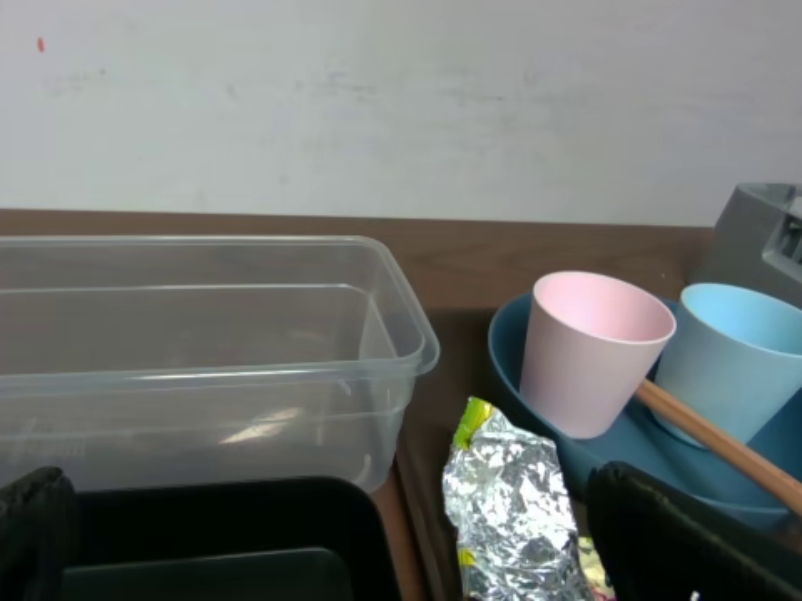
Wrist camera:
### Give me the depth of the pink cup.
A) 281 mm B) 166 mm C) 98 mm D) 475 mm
A) 281 mm

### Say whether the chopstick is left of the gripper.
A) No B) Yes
A) No

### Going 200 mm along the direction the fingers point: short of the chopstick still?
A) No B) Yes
A) No

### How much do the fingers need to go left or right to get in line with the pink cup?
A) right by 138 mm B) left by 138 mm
A) right by 138 mm

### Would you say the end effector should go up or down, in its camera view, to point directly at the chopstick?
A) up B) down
B) down

